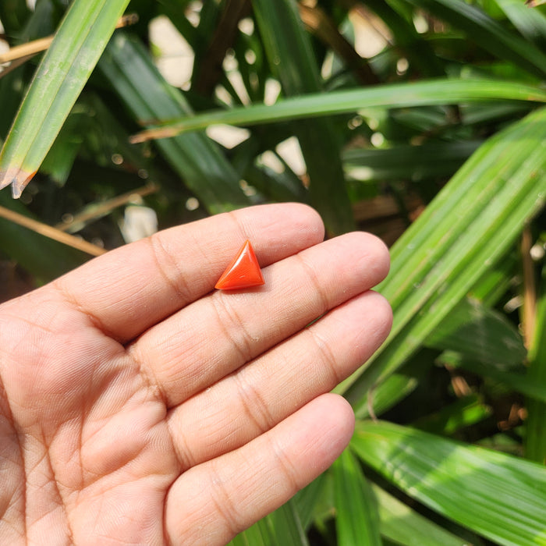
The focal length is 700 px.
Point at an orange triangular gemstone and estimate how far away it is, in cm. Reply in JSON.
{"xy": [242, 271], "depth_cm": 19.9}
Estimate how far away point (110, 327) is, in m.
0.203
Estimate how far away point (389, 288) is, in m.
0.210
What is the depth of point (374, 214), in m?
0.285
